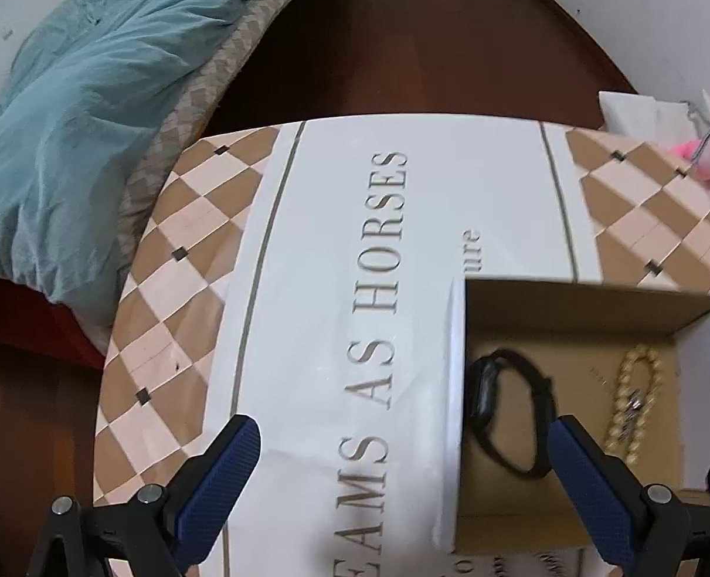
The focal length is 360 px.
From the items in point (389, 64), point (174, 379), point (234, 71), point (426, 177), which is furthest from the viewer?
point (389, 64)

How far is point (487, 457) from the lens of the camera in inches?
7.04

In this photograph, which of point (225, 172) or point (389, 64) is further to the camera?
point (389, 64)

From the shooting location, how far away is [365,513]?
0.179 m

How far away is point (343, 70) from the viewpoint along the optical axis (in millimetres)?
1116

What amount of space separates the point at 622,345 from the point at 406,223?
175mm

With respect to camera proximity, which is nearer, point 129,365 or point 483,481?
point 483,481

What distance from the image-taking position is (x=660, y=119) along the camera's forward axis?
1.841 feet

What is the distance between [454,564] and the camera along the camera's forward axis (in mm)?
156

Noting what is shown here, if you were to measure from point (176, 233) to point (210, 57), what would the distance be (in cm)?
35.8

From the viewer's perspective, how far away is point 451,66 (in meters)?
1.051

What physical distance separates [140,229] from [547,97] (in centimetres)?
117.7

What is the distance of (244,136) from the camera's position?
13.15 inches

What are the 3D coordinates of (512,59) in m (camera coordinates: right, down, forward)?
(0.546, -0.867, 1.045)

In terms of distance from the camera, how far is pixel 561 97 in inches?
36.65

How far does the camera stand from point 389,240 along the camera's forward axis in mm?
251

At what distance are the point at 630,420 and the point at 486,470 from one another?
99 mm

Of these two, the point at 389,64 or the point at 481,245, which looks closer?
the point at 481,245

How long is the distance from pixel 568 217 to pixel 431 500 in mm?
223

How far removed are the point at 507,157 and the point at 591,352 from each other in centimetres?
17.3

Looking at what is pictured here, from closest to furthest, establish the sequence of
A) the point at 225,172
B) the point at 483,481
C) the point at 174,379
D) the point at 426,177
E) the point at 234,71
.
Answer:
the point at 483,481, the point at 174,379, the point at 426,177, the point at 225,172, the point at 234,71

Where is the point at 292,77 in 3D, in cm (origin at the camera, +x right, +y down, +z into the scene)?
(-25.2, -77.5, 114.9)

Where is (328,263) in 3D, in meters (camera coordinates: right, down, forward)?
(-0.019, -0.017, 0.252)
